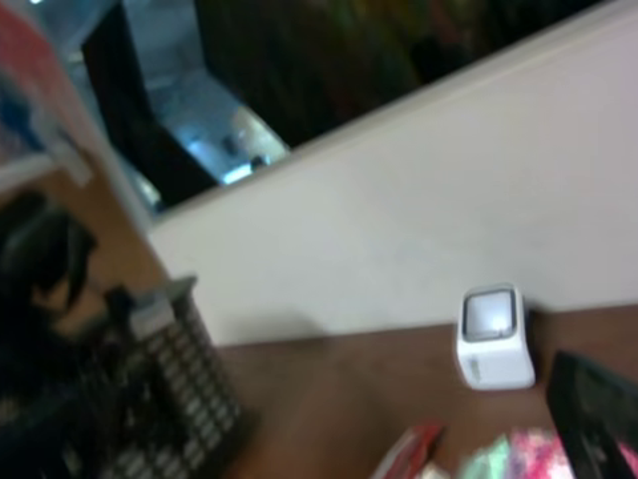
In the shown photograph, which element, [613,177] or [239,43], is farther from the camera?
[239,43]

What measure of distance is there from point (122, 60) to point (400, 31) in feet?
2.38

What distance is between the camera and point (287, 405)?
74.2 centimetres

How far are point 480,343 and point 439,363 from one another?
11.9 cm

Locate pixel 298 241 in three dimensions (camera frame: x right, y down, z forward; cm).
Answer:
(-4.1, 0.4, 85.1)

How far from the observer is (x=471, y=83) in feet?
1.87

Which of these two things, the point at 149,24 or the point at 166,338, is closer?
the point at 166,338

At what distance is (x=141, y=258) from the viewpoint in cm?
112.0

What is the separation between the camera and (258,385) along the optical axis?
0.85 metres

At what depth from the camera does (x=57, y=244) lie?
1.062 ft

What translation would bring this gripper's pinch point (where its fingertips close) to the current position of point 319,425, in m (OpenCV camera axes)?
(0.001, 0.247, 0.558)

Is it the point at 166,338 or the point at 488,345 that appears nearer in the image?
the point at 488,345

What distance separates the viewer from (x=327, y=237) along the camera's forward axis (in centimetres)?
80.8

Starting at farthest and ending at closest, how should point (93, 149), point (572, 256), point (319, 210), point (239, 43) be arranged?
1. point (93, 149)
2. point (239, 43)
3. point (319, 210)
4. point (572, 256)

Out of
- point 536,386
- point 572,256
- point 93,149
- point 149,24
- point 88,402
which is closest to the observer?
point 88,402

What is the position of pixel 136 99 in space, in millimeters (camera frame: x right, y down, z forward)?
(-461, -354, 1082)

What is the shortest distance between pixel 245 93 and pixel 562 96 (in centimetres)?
61.1

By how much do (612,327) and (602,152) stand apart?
225mm

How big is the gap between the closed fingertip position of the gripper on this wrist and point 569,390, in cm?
5.1

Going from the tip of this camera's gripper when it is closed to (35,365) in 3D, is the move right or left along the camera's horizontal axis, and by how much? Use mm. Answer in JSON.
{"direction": "left", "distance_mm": 203}

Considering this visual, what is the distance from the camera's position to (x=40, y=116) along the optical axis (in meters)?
0.99

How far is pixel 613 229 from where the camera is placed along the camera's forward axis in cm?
55.9

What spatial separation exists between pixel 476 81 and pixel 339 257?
1.266ft

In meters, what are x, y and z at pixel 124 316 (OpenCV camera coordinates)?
(-0.168, 0.066, 0.370)

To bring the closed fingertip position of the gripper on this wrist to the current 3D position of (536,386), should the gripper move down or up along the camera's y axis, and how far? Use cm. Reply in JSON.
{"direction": "down", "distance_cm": 14.5}

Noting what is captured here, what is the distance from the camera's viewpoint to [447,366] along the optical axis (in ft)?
2.09

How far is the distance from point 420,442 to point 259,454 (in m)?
0.26
